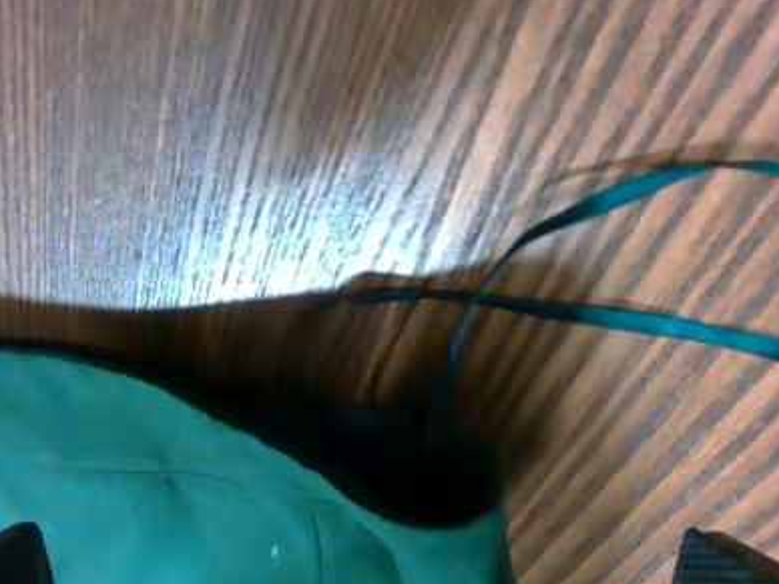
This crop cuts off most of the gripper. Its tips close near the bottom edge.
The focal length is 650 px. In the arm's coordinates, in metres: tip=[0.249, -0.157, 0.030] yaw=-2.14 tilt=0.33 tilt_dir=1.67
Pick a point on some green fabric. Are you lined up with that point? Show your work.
Green fabric: pixel (233, 574)
Where the gripper would land: (433, 373)
Error right in the picture ≈ -0.052 m
Error up in the picture ≈ -0.082 m
Picture right, in the arm's axes = (cos(yaw), sin(yaw)) = (cos(-2.14), sin(-2.14)) = (-0.539, -0.842)
Picture up, in the arm's axes = (-sin(yaw), cos(yaw)) = (0.842, -0.539)
Move = error right · picture right + error up · picture up = -0.052 · (-0.539, -0.842) + (-0.082) · (0.842, -0.539) = (-0.041, 0.088) m
Target = tip + move = (0.249, -0.157) + (-0.041, 0.088) = (0.208, -0.069) m
Length of the move = √((-0.041)² + 0.088²) = 0.097 m
Lined up (within 0.02 m)? 0.097 ≥ 0.02, so no
